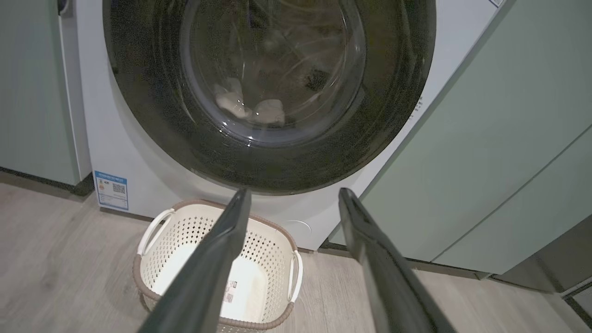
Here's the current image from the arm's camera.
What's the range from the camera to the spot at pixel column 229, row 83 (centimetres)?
43.3 cm
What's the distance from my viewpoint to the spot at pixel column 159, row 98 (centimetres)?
37.2 cm
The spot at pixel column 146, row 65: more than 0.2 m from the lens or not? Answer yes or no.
Yes
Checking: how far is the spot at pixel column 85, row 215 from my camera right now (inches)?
22.6 in
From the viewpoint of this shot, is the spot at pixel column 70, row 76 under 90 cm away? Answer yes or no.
Yes
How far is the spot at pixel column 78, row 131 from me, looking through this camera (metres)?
0.441 m
